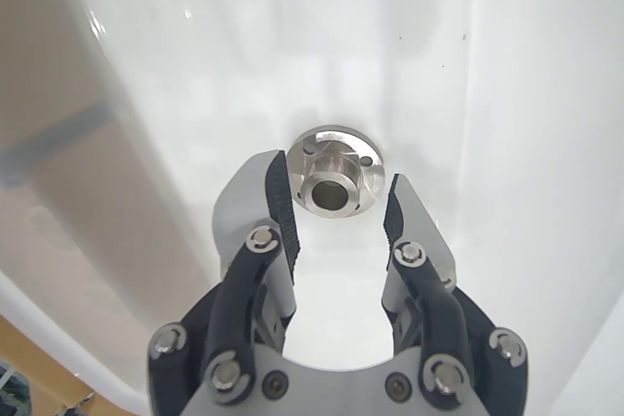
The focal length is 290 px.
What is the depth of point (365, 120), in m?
0.15
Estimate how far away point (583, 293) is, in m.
0.21
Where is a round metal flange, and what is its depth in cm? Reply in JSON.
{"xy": [334, 164], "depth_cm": 14.1}
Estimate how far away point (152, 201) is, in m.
0.16
